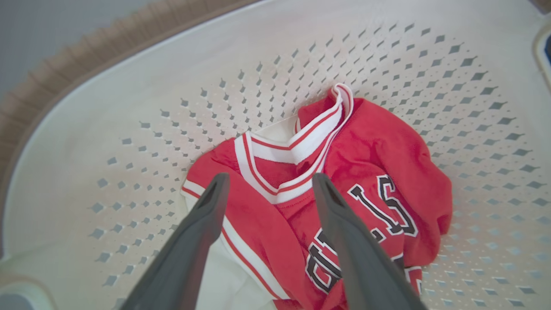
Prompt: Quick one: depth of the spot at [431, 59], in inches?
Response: 5.8 inches

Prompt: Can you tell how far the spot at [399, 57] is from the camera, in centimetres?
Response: 16.2 centimetres

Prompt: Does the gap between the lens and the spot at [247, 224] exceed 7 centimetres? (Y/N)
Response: Y

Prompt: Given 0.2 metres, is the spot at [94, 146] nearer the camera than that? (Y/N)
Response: Y

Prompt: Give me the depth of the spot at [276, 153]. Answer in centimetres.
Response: 19.8 centimetres

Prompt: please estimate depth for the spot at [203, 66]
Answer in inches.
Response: 4.8 inches

